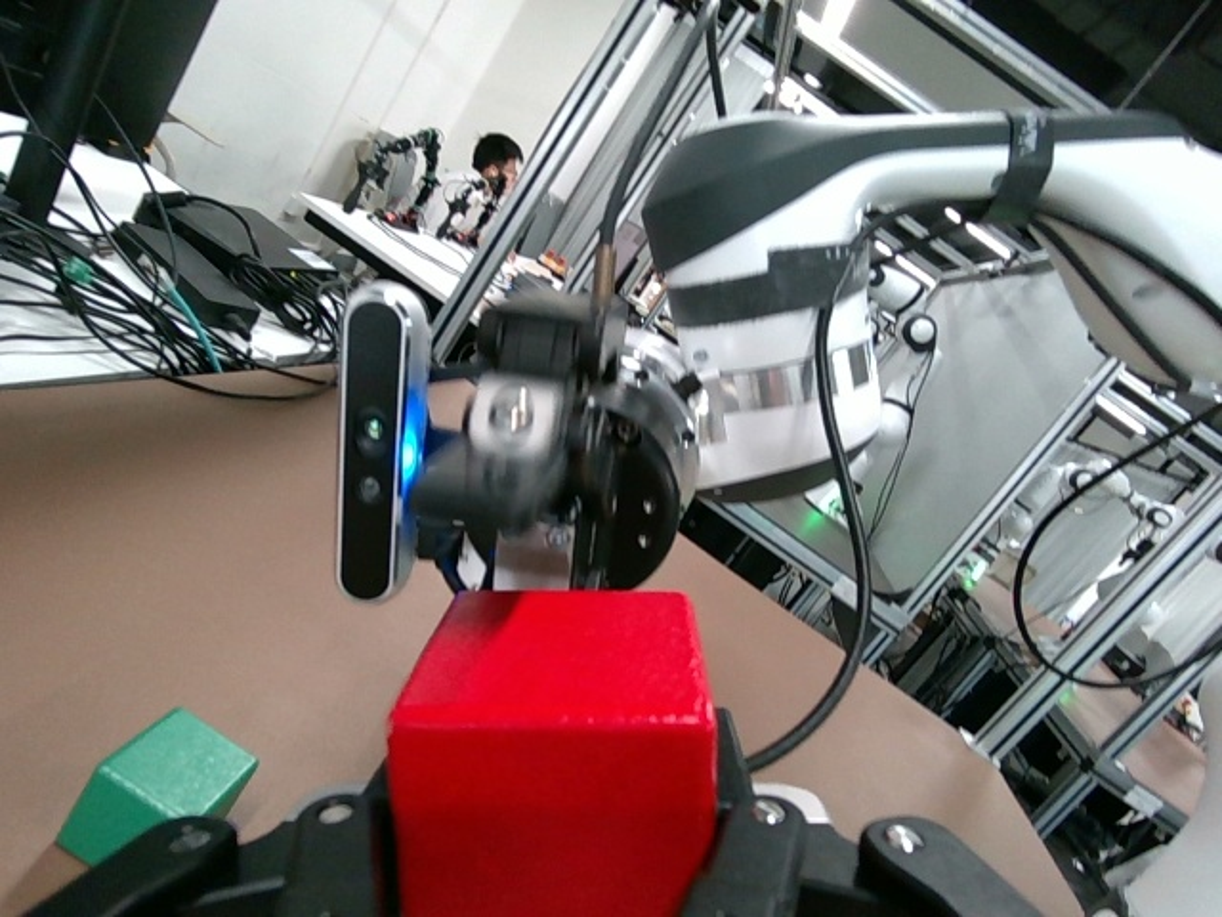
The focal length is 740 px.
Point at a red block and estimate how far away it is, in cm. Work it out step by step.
Position in the image: (554, 755)
Opposite edges: (388, 754), (715, 754)
Size in pixels = 715 - 388 = 327 px
Actual size ≈ 4.8 cm
Distance from the camera = focal length * actual size / size in pixels = 740 * 4.8 / 327 = 10.9 cm
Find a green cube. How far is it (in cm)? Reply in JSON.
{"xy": [180, 768], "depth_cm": 33.7}
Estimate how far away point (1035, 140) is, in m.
0.344
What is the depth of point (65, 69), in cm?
75.4
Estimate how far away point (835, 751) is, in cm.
89.7
